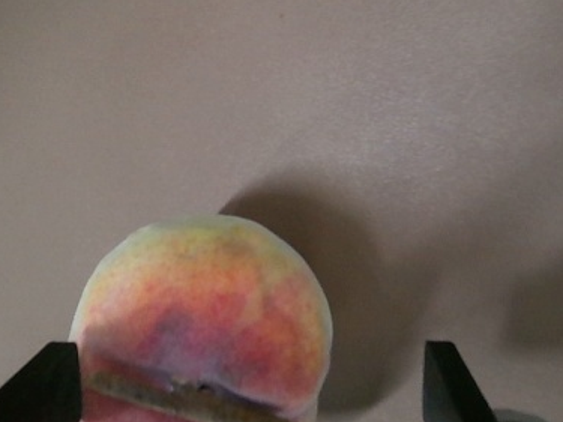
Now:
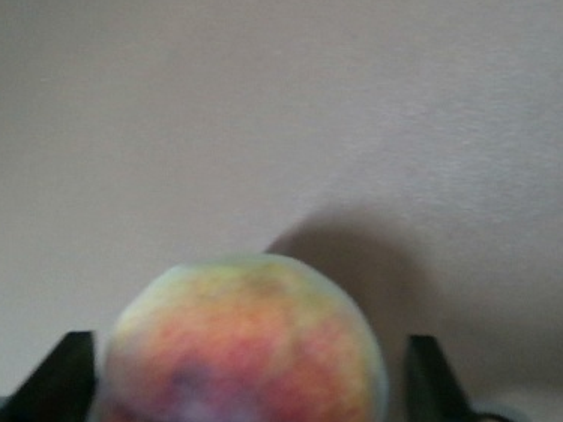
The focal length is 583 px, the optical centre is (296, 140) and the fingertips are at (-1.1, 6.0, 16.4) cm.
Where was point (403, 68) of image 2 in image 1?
[325, 44]
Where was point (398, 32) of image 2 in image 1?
[320, 12]
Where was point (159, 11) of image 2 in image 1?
out of view
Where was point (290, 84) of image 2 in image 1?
[225, 60]
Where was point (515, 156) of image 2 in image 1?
[422, 120]
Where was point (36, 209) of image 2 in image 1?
out of view
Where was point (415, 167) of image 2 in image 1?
[338, 132]
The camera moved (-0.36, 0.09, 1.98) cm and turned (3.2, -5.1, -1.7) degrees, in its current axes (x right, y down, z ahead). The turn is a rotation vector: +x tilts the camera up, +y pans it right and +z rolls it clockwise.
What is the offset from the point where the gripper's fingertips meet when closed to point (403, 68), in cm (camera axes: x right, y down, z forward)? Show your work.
In image 1: (325, 44)
Lens distortion: small
With the camera's turn undone = (325, 44) rotated by (-3.2, 5.1, 1.7) degrees = (379, 78)
Disparity in x = 379 - 403 = -24 px
Pixels from centre = 379 - 296 = 83 px
Depth = (focal length · move right - pixels from centre · move ahead) / disparity = (583 · (-0.36) - 83 · 1.98) / (-24) = (-209.88 - 164.34) / (-24) = -374.22 / (-24) = 15.6 cm
Right of the camera = (x - centre x) · depth / focal length = (403 - 296) · 15.6 / 583 = 2.9 cm
Down from the camera = (y - centre y) · depth / focal length = (68 - 140) · 15.6 / 583 = -1.9 cm
Offset = (right, down, depth) - fingertips = (2.9, -1.9, 15.6) - (-1.1, 6.0, 16.4) = (4.0, -7.9, -0.8) cm
Between the fingers? no
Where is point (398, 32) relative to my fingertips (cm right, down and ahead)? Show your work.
In image 1: (320, 12)
Lens distortion: small
With the camera's turn undone = (320, 12) rotated by (-3.2, 5.1, 1.7) degrees = (375, 46)
Disparity in x = 375 - 398 = -23 px
Pixels from centre = 375 - 296 = 79 px
Depth = (focal length · move right - pixels from centre · move ahead) / disparity = (583 · (-0.36) - 79 · 1.98) / (-23) = (-209.88 - 156.42) / (-23) = -366.3 / (-23) = 15.9 cm
Right of the camera = (x - centre x) · depth / focal length = (398 - 296) · 15.9 / 583 = 2.8 cm
Down from the camera = (y - centre y) · depth / focal length = (32 - 140) · 15.9 / 583 = -2.9 cm
Offset = (right, down, depth) - fingertips = (2.8, -2.9, 15.9) - (-1.1, 6.0, 16.4) = (3.9, -8.9, -0.5) cm
Between the fingers? no
